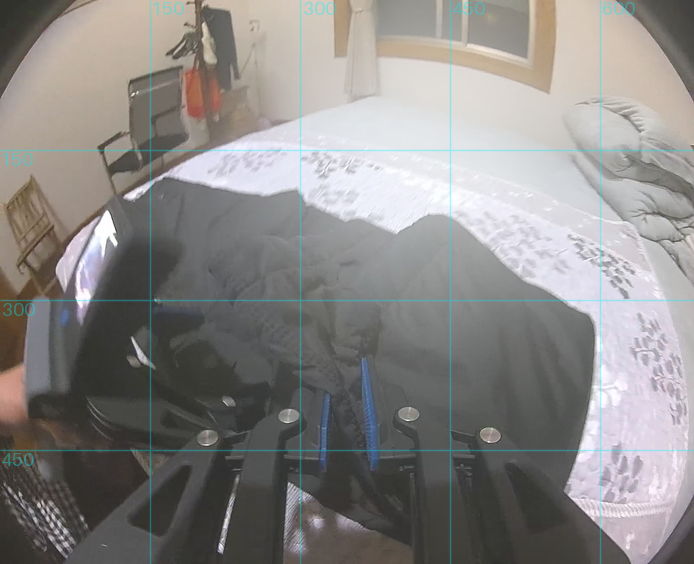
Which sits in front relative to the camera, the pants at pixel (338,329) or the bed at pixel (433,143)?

The pants is nearer the lens.

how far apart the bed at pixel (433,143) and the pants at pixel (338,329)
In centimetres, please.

~75.9 centimetres

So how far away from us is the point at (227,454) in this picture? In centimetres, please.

6.3 centimetres.

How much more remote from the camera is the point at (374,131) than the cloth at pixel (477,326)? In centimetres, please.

Looks like 58.7 centimetres.

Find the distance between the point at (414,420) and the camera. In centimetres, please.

Depth: 7.2 centimetres.

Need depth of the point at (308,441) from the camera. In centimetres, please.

6.9 centimetres.

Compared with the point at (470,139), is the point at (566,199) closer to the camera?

Yes

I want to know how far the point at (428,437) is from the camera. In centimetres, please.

Somewhere near 6.4 centimetres.

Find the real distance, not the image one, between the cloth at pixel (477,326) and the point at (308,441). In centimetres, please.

They're about 13.8 centimetres apart.

